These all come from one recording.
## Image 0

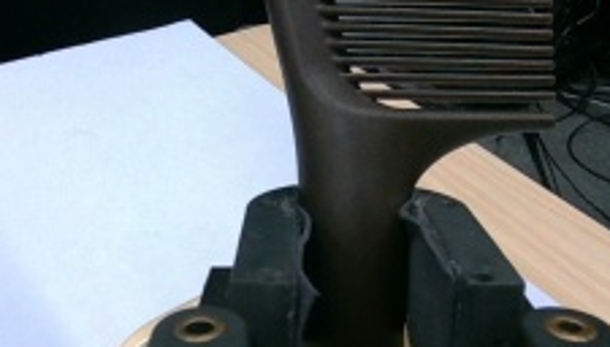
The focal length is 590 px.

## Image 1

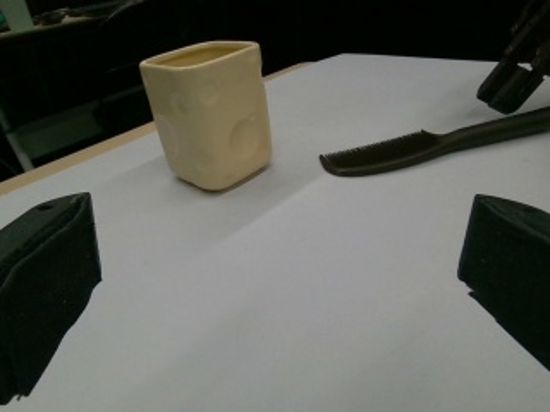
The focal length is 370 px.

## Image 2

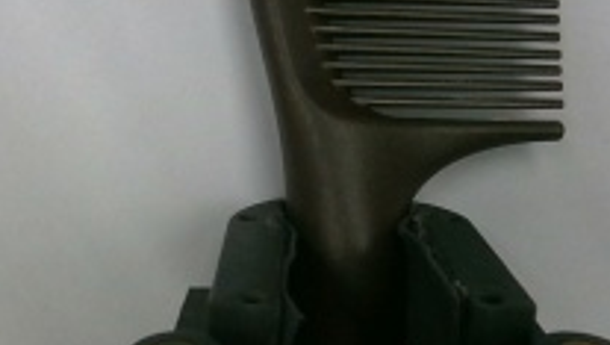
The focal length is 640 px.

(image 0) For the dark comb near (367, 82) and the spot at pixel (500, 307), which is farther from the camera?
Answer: The dark comb near (367, 82), it's more distant.
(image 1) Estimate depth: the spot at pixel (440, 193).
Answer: The depth is 0.297 m.
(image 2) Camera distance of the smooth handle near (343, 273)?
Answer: 0.085 m, roughly.
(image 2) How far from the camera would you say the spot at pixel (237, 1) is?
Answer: Depth: 0.103 m.
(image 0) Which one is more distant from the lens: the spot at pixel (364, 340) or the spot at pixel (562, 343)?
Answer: The farther one is the spot at pixel (364, 340).
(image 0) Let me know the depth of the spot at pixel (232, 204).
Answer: It's 0.314 m away.
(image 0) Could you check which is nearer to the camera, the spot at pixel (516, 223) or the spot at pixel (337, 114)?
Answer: The spot at pixel (337, 114).
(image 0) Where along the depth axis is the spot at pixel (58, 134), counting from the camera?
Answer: Approximately 0.350 m.
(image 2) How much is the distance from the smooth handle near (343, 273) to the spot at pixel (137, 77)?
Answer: The distance is about 0.046 m.
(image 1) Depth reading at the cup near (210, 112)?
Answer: The camera is 0.285 m from the cup near (210, 112).
